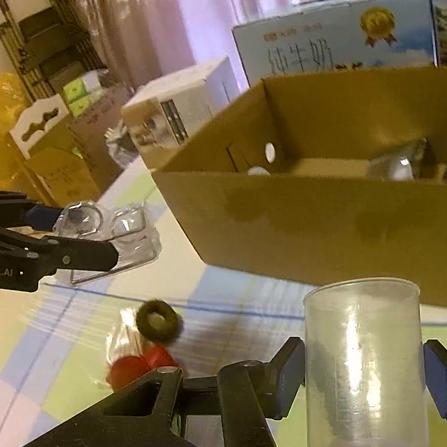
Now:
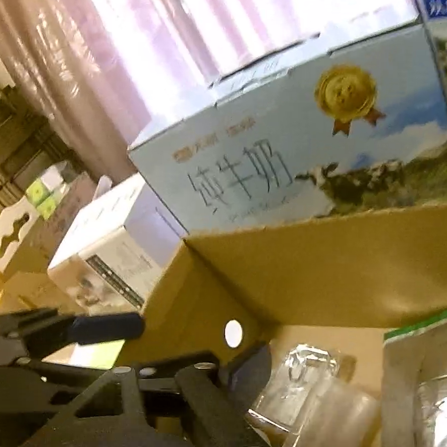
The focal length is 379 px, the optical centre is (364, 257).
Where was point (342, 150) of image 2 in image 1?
[368, 55]
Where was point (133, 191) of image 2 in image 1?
[209, 66]
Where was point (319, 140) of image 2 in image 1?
[355, 46]
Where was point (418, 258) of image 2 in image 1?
[401, 100]
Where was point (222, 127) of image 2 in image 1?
[301, 26]
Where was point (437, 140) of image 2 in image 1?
[424, 61]
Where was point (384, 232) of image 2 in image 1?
[385, 81]
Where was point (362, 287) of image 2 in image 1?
[365, 121]
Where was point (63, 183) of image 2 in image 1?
[100, 88]
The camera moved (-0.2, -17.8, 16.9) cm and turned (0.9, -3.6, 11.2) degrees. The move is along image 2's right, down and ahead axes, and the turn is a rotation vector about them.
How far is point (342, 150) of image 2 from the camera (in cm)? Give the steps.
Match in image 1: (368, 55)
Lens distortion: too large to triangulate
Depth by eye: about 29.9 cm
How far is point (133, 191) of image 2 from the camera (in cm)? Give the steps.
Match in image 1: (209, 66)
Lens distortion: too large to triangulate
Depth by eye: about 39.5 cm
